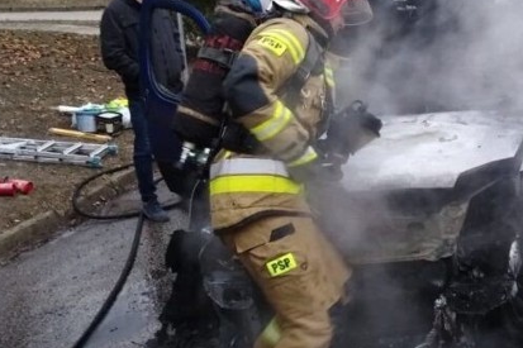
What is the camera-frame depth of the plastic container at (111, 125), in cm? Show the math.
Edge pixels: (95, 123), (122, 123)
Real size parallel to the image plane ≈ 28.0 cm
Size in pixels = 122 - 95 = 27 px
Focal length ≈ 830 px
Depth = focal length * real size / size in pixels = 830 * 28.0 / 27 = 860.7 cm
